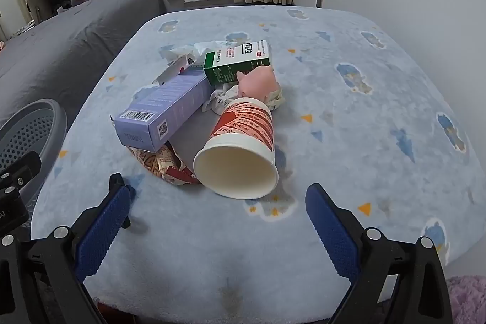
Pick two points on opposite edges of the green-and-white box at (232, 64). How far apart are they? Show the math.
Physical span ≈ 7.7 cm
Opposite edges: (204, 71), (269, 57)
Span in the image = √((269 − 204)² + (71 − 57)²) = 66 px
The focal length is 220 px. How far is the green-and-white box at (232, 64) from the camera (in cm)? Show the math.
Distance = focal length × physical span ÷ span in the image = 220 × 7.7 ÷ 66 = 25.7 cm
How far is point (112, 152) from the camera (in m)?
0.254
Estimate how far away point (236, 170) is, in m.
0.183
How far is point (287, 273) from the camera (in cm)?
15.0
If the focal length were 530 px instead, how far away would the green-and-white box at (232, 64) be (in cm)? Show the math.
Distance = focal length × physical span ÷ span in the image = 530 × 7.7 ÷ 66 = 61.8 cm
